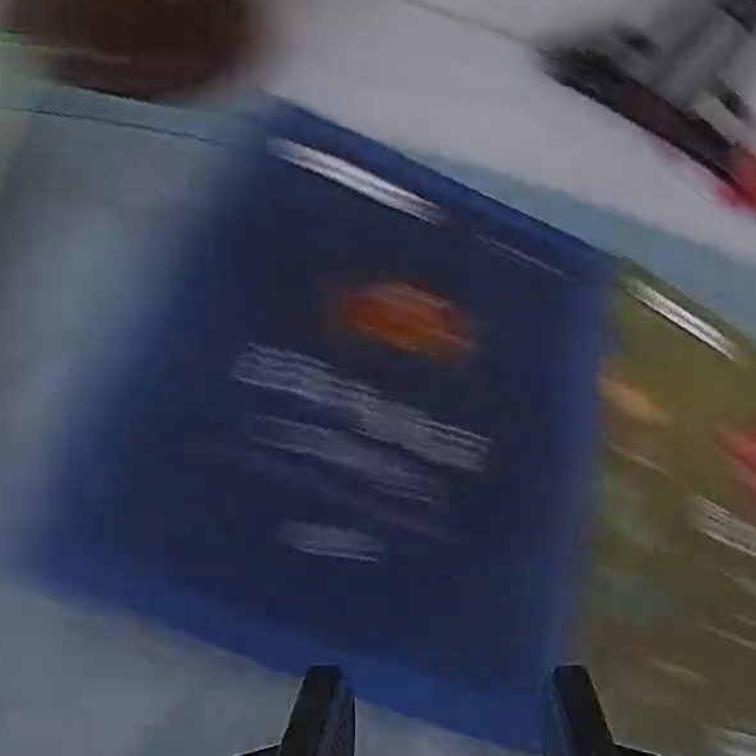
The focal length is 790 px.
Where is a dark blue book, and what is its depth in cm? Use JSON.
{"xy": [339, 457], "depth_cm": 24.0}
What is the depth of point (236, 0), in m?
0.306
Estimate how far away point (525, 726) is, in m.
0.232
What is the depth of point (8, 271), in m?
0.212
